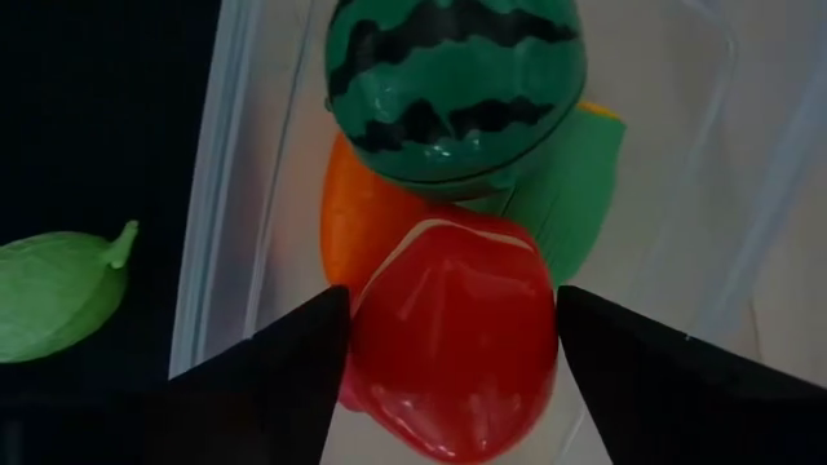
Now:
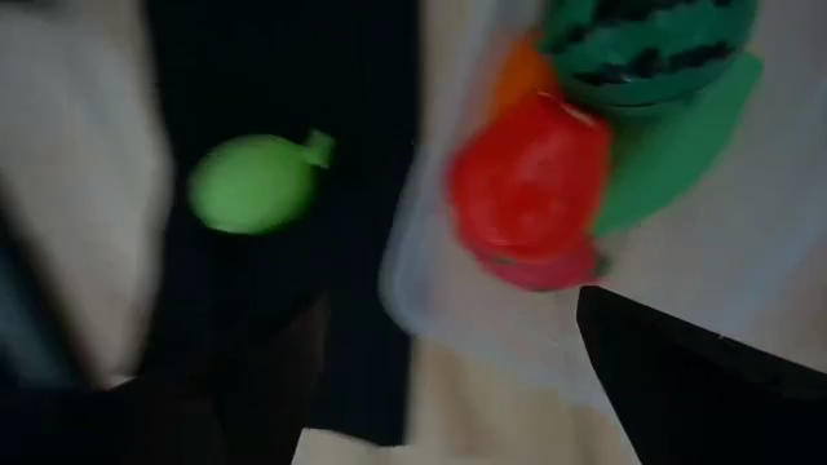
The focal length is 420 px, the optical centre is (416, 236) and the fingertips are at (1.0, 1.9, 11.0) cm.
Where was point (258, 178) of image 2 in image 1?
[39, 296]
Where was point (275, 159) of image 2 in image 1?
[69, 267]
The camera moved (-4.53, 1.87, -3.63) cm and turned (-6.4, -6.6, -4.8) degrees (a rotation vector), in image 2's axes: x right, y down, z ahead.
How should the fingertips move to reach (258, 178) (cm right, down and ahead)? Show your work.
Match in image 1: (39, 296)
Lens distortion: small
Without the rotation = (39, 296) rotated by (6.4, 6.6, 4.8) degrees = (119, 219)
Disparity in x = 119 - 258 = -139 px
Pixels from centre = 119 - 416 = -297 px
Depth = (focal length * move right - pixels from centre * move ahead) / disparity = (420 * (-4.53) - (-297) * (-3.63)) / (-139) = (-1902.6 - 1078.11) / (-139) = -2980.71 / (-139) = 21.4 cm
Right of the camera = (x - centre x) * depth / focal length = (258 - 416) * 21.4 / 420 = -8.1 cm
Down from the camera = (y - centre y) * depth / focal length = (178 - 236) * 21.4 / 420 = -3.0 cm
From the fingertips = (right, down, depth) - fingertips = (-8.1, -3.0, 21.4) - (1.0, 1.9, 11.0) = (-9.1, -4.9, 10.4) cm
Would closing now pinch that exact spot? no
